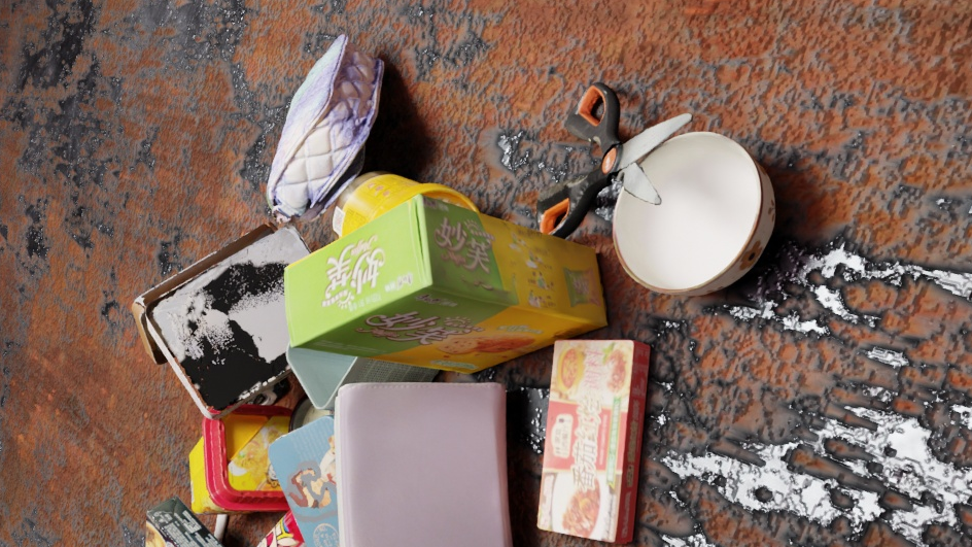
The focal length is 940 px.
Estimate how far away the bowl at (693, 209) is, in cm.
66.7
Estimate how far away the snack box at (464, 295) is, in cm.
74.5
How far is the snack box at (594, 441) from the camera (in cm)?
73.4
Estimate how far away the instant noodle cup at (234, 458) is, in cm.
102.8
